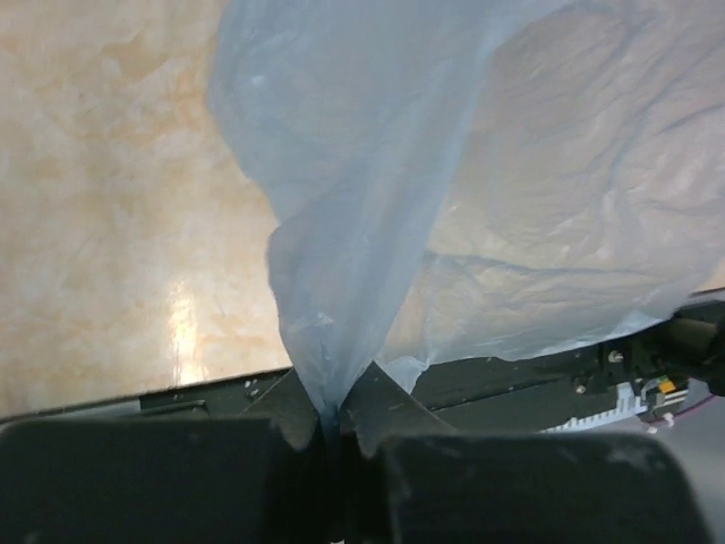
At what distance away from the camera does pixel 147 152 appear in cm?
34.2

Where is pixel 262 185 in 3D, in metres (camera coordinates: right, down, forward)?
(-0.078, -0.067, 0.376)

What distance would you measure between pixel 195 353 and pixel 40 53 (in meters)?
0.232

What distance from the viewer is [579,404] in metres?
0.538

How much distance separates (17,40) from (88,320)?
0.190 meters

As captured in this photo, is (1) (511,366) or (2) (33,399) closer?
(2) (33,399)

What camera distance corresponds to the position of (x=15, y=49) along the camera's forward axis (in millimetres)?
302

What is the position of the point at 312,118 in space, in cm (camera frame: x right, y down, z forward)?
(-3.9, -11.8, 37.4)

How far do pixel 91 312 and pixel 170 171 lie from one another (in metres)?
0.117

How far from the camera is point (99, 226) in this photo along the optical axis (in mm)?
336

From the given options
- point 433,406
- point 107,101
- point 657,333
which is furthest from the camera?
point 657,333

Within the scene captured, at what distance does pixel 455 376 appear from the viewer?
1.549 feet

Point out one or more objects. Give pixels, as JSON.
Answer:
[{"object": "film", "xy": [383, 193]}]

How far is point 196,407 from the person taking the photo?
1.248 ft

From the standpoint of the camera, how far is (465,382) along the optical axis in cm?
47.6

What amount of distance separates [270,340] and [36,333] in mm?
168

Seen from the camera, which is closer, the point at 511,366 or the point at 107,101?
the point at 107,101

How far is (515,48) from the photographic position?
1.324 feet
